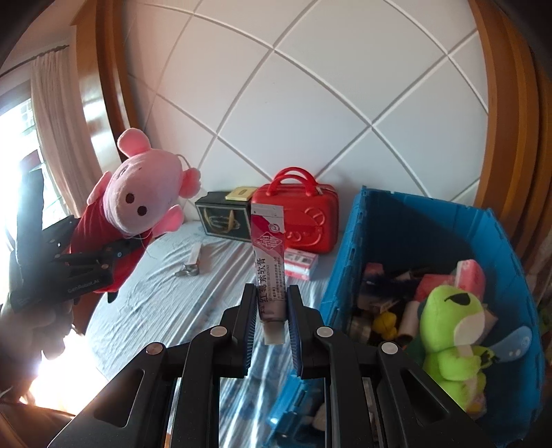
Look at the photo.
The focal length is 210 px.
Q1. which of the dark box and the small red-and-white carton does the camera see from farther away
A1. the dark box

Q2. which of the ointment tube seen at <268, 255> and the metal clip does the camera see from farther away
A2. the metal clip

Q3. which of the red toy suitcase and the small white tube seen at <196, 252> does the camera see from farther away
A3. the small white tube

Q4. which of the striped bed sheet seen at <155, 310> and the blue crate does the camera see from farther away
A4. the striped bed sheet

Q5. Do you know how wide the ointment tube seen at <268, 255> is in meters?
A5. 0.018 metres

